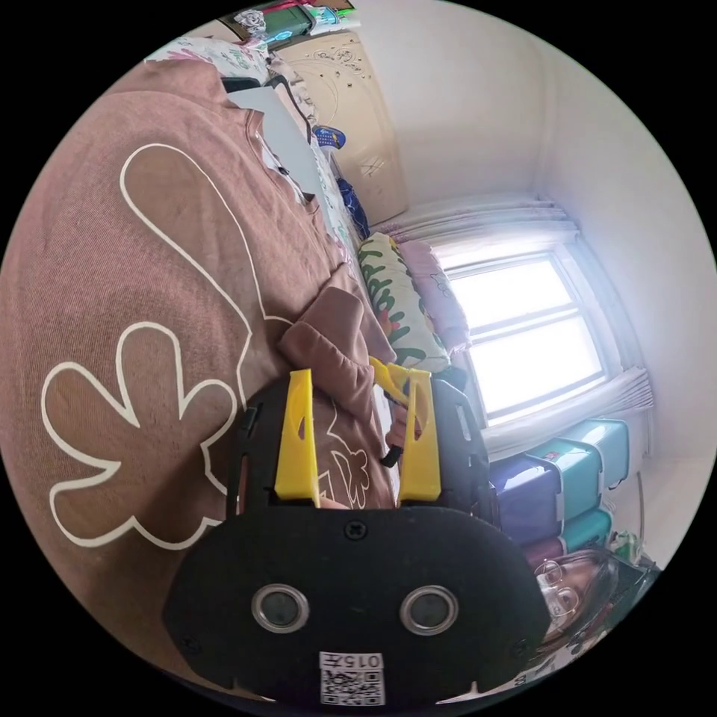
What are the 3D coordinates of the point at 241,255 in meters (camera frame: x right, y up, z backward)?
(-0.109, 0.100, -0.157)

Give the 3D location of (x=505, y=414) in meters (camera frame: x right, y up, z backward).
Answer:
(1.351, -0.461, -1.693)

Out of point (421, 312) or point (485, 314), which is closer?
point (421, 312)

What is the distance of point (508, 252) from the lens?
1863 mm

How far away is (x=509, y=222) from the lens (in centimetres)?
165.2

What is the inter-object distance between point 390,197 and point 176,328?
268.1 centimetres

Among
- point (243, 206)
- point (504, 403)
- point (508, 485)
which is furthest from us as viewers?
point (504, 403)

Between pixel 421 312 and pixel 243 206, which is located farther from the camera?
pixel 421 312

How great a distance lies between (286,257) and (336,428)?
226mm

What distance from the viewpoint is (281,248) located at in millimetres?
231

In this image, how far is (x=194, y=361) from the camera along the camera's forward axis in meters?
0.101

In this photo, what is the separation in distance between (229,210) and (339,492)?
322mm

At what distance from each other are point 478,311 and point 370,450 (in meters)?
2.210

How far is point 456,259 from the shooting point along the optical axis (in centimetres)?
192.9

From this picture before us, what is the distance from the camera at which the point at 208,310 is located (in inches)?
4.58

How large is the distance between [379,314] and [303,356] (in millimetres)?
1047

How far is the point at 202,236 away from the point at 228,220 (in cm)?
4.4

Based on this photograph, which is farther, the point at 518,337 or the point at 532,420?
the point at 518,337

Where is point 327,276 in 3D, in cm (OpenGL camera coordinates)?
(-6.5, 16.6, -36.9)

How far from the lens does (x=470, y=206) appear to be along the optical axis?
1812 mm

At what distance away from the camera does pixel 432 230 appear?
6.062 ft

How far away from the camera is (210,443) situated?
99 millimetres

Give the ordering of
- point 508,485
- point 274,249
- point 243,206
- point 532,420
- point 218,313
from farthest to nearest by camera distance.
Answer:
point 532,420, point 508,485, point 274,249, point 243,206, point 218,313
